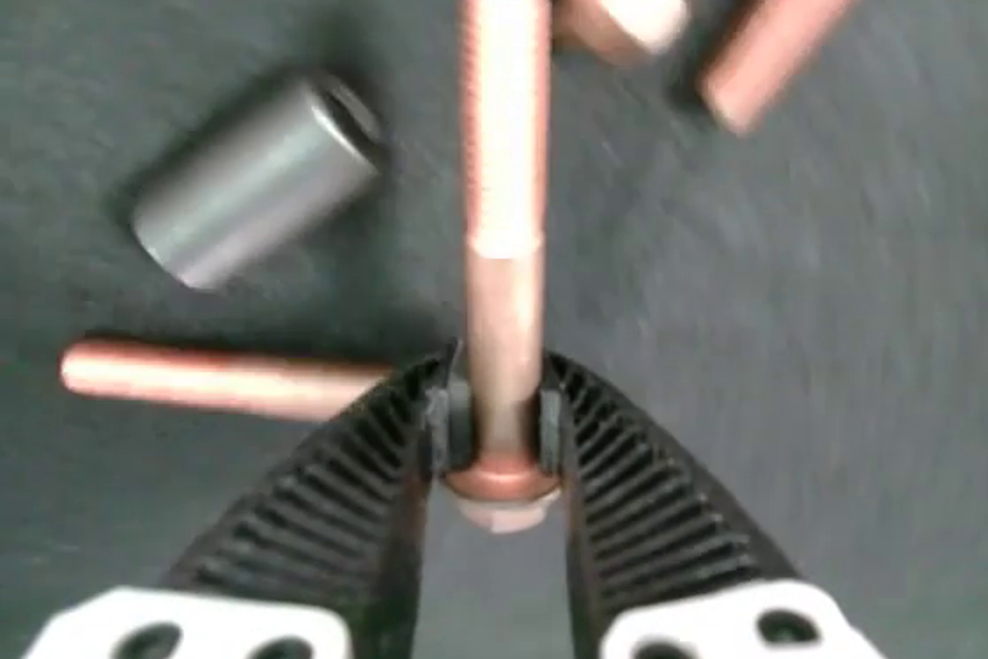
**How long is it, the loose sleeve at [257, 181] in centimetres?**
3.8cm

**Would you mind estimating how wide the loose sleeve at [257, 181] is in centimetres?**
1.8cm

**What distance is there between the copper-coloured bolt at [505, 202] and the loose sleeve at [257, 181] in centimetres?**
3.6cm

